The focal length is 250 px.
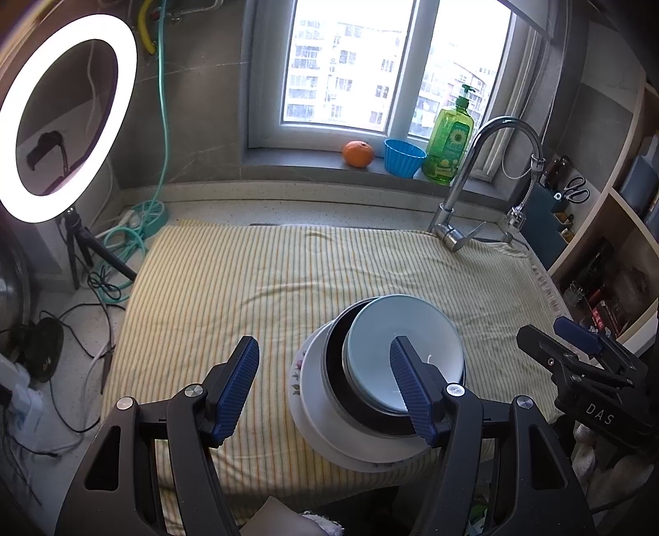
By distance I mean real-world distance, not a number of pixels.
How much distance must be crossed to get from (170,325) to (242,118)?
0.441 meters

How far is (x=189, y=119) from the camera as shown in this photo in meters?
0.407

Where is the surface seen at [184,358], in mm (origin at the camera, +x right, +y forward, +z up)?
(-182, 281, -110)

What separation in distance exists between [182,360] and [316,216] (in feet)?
1.335

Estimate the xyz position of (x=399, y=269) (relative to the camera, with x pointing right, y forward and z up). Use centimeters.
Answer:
(13.2, 43.3, 0.7)

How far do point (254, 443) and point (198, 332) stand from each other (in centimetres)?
16.2

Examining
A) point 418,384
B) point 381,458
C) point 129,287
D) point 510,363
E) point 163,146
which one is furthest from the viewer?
point 163,146

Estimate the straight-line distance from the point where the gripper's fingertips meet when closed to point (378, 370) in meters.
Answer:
0.082

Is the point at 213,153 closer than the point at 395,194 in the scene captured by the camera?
Yes

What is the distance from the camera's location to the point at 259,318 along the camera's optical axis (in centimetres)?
33.5

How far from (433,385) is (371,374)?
0.112m

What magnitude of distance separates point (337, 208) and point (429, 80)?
1.508ft

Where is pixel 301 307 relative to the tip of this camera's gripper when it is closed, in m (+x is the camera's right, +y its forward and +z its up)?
(-0.033, 0.225, -0.013)

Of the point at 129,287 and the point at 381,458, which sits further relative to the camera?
the point at 129,287

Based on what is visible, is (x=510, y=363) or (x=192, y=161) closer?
(x=510, y=363)

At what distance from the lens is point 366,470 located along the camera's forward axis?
20.2cm

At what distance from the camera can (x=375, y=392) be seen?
0.173 metres

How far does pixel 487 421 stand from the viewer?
0.060 meters

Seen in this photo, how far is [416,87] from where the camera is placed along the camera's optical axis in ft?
1.629

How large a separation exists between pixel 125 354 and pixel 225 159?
17.41 inches

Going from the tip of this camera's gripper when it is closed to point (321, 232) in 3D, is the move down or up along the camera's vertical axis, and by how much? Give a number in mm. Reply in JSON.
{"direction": "up", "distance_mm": 112}

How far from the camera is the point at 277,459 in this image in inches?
8.75

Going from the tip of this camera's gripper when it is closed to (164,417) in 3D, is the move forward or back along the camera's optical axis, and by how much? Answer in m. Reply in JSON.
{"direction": "back", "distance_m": 0.070}

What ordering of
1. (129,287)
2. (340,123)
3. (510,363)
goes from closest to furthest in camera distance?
(510,363)
(129,287)
(340,123)

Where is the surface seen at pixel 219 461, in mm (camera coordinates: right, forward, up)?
(-117, 207, -209)

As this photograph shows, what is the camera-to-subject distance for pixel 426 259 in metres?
0.462

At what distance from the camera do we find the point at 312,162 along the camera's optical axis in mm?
562
